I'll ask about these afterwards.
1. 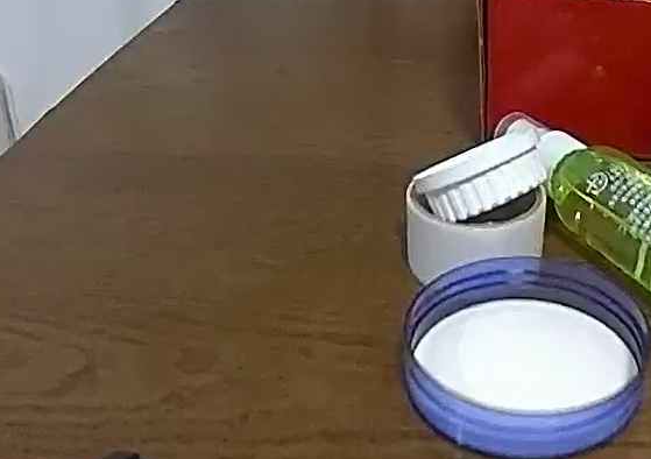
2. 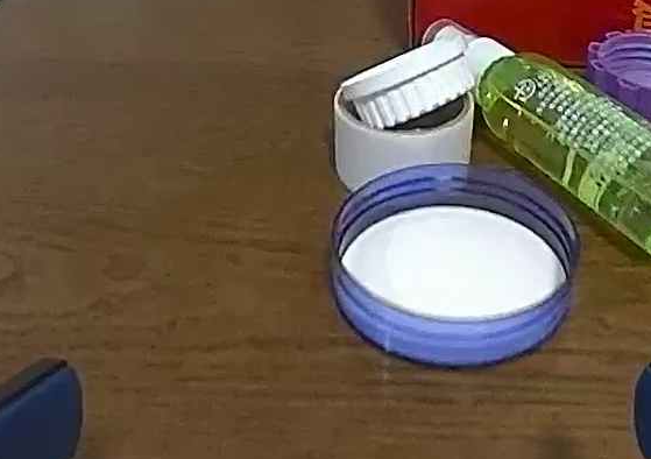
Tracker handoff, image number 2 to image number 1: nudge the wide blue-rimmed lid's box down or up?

down

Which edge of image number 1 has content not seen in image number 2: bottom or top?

top

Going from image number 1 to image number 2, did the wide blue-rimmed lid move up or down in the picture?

up

